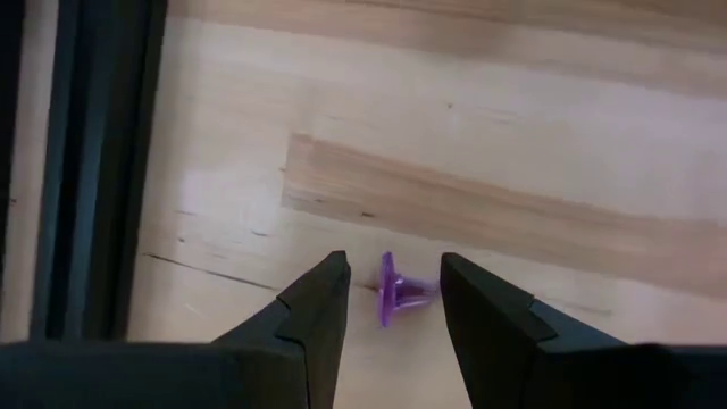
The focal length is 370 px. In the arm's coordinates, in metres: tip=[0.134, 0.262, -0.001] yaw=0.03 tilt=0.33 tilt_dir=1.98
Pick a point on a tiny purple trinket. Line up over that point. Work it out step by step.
Tiny purple trinket: pixel (404, 293)
Spot straight below the gripper: (400, 265)
Gap right in the image ≈ 0.001 m
Gap up in the image ≈ -0.009 m
Image right, in the arm's axes = (cos(yaw), sin(yaw)) = (cos(0.03), sin(0.03)) = (1.000, 0.030)
Image up, in the arm's axes = (-sin(yaw), cos(yaw)) = (-0.030, 1.000)
Move = gap right × image right + gap up × image up = 0.001 × (1.000, 0.030) + (-0.009) × (-0.030, 1.000) = (0.001, -0.009) m
New position = tip + move = (0.134, 0.262) + (0.001, -0.009) = (0.135, 0.253) m
Distance to move = √(0.001² + (-0.009)²) = 0.009 m
Lined up already (within 0.02 m)? 0.009 < 0.02, so yes
